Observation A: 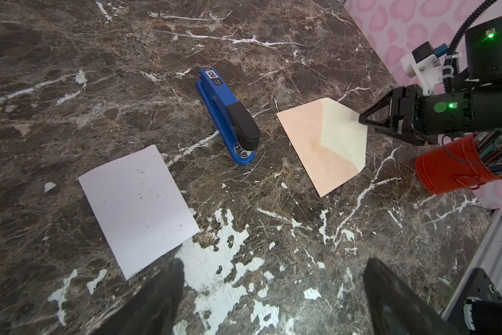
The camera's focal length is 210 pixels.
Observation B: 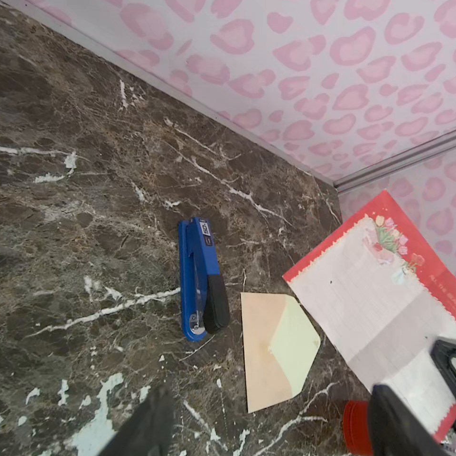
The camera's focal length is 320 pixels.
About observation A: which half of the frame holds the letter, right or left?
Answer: Left
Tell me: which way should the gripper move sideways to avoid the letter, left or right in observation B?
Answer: Left
